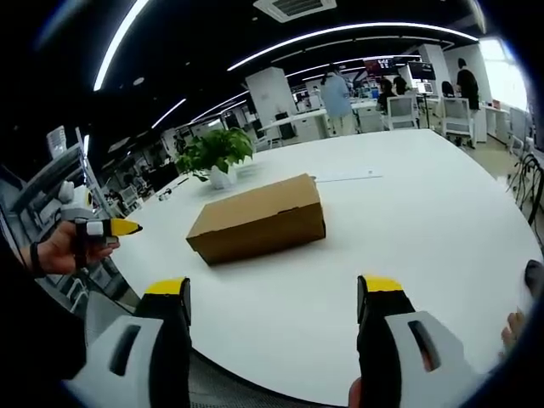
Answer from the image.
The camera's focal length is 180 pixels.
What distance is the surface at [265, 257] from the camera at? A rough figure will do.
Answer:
roughly 37 cm
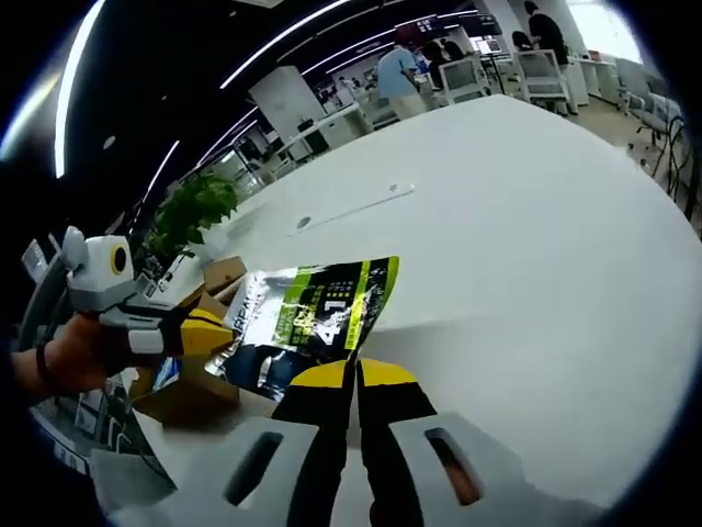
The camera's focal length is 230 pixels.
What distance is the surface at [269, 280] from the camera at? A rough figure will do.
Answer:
roughly 21 cm
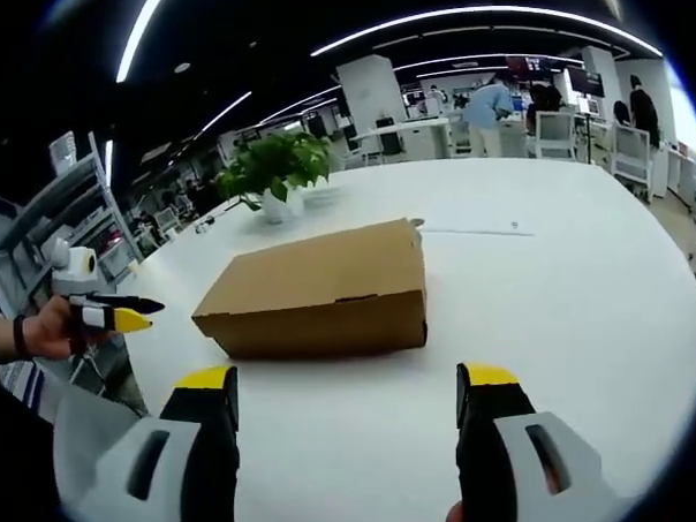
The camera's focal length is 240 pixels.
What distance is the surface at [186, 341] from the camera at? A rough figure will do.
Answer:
roughly 38 cm
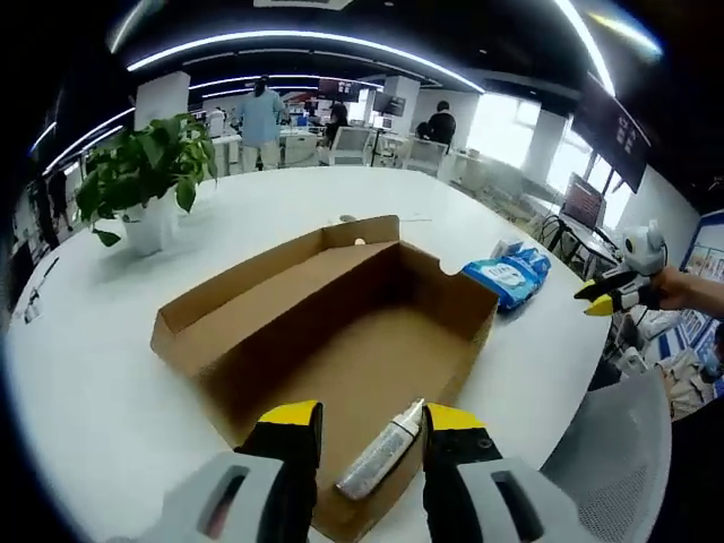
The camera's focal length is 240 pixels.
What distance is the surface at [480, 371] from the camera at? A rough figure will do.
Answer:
roughly 28 cm
